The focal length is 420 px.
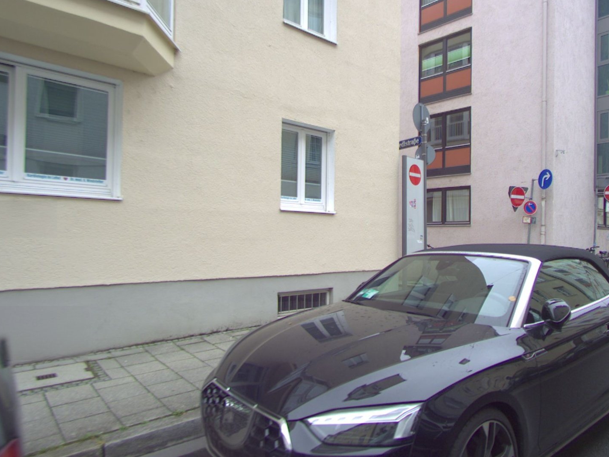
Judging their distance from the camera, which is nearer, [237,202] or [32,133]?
[32,133]

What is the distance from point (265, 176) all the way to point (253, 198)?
37 centimetres

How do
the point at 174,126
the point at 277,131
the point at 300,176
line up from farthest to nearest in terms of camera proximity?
the point at 300,176 → the point at 277,131 → the point at 174,126

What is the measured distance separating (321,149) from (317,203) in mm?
902

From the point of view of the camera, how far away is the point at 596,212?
1424 centimetres

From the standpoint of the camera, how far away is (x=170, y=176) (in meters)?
5.46

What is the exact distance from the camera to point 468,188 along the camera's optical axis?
48.5 feet

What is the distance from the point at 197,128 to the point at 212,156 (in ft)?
1.30

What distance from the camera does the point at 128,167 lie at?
514 cm

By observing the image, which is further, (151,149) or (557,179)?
(557,179)

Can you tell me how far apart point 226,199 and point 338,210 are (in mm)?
2072

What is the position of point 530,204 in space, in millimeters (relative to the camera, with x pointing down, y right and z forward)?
(-706, 6983, 12818)

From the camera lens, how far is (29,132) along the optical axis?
4.71 m

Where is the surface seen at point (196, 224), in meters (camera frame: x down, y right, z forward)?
(-0.04, -1.41, 5.66)

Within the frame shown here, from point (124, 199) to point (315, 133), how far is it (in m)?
3.28

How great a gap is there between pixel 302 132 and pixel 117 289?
3610 mm

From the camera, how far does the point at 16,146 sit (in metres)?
4.66

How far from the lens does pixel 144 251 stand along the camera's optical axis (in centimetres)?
527

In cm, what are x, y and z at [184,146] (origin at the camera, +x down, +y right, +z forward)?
(-101, -155, 557)

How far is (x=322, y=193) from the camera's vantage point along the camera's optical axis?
7.18m

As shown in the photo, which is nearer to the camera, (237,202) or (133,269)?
(133,269)

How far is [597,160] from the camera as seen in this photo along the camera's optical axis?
1421 cm

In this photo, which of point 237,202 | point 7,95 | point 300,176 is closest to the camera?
point 7,95
